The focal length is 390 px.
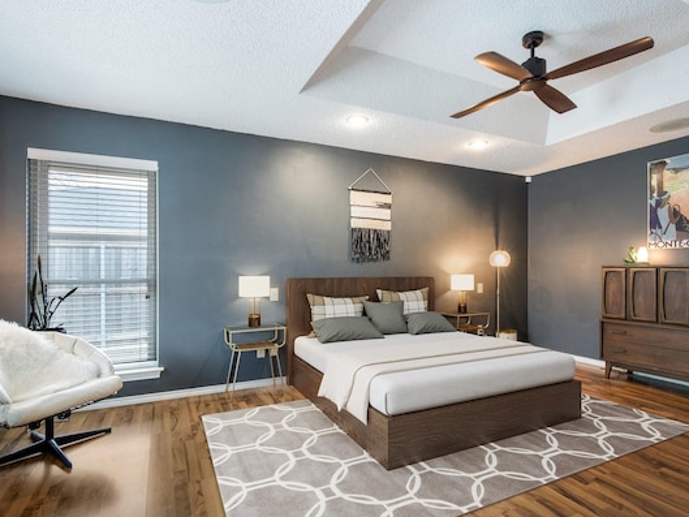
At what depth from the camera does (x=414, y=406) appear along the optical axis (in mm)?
2459

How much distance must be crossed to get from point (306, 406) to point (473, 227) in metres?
3.45

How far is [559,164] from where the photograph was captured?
5236 millimetres

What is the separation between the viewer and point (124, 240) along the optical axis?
3.64 metres

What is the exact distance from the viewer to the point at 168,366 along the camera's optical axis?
3.69 metres

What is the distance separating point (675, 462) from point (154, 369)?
160 inches

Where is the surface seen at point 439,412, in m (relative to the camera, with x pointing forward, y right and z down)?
(2.53, 0.63, 1.01)

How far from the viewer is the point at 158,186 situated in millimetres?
3695

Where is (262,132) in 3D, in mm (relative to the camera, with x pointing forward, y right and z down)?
(4061, -858, -1316)

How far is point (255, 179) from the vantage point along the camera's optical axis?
4.11 m

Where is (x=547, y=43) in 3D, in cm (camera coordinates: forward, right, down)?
(297, 154, -163)

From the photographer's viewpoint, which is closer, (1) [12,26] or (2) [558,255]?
(1) [12,26]

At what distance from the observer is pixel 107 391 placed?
8.49 ft

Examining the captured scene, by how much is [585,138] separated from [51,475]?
536 cm

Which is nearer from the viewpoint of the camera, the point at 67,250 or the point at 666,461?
the point at 666,461

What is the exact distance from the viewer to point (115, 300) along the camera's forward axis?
3.60 m

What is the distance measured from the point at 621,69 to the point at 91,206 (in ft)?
16.2

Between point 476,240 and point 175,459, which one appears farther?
point 476,240

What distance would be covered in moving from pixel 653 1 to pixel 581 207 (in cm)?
300

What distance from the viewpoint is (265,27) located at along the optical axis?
7.68 feet

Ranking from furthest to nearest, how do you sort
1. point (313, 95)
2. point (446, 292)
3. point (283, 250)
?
1. point (446, 292)
2. point (283, 250)
3. point (313, 95)

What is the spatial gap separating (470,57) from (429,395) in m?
2.68

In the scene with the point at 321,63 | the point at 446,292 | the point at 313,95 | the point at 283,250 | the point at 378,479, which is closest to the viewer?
the point at 378,479
